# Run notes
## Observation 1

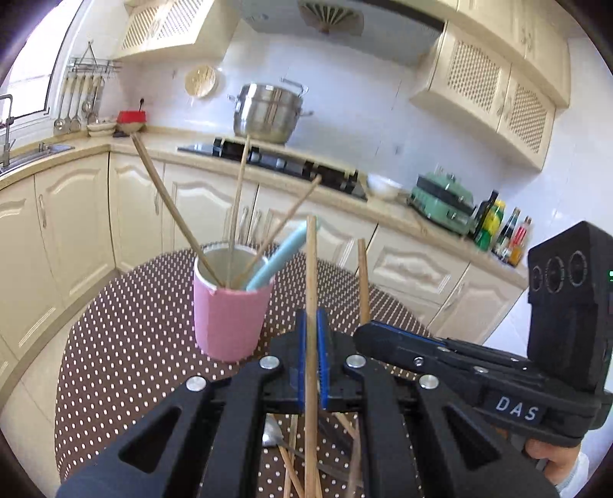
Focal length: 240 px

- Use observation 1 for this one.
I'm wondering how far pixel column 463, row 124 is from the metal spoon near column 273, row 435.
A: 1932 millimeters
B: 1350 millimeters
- B
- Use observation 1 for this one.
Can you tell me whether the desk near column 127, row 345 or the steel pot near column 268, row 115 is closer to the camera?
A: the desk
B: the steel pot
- A
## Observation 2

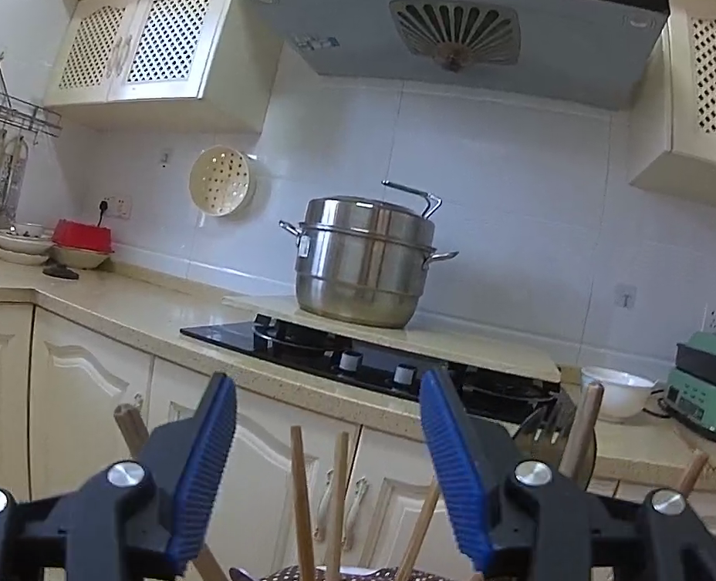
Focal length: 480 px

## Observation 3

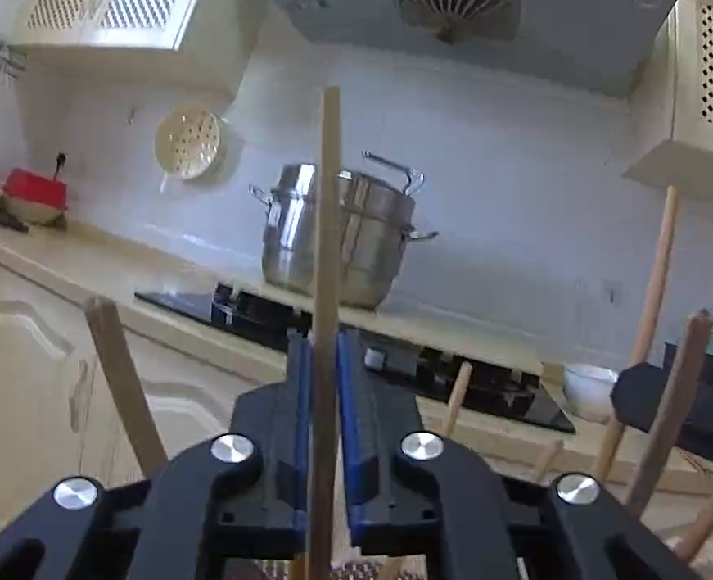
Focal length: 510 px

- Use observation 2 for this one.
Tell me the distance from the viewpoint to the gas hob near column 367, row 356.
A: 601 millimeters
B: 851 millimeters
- B
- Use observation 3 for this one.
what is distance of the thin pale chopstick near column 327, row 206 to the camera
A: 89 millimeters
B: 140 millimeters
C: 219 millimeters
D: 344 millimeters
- B
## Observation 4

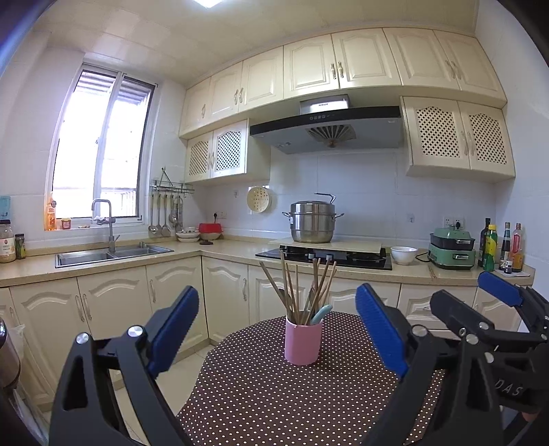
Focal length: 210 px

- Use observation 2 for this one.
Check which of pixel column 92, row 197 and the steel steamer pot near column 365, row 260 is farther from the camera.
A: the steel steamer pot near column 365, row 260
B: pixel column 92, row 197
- B
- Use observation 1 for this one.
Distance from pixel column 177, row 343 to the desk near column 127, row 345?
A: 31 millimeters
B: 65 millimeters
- B
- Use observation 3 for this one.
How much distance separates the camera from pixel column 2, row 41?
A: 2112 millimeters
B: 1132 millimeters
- B
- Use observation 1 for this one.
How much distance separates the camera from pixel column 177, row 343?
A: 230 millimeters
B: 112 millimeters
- A
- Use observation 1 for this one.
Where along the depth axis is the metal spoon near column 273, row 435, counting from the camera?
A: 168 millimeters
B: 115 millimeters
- A
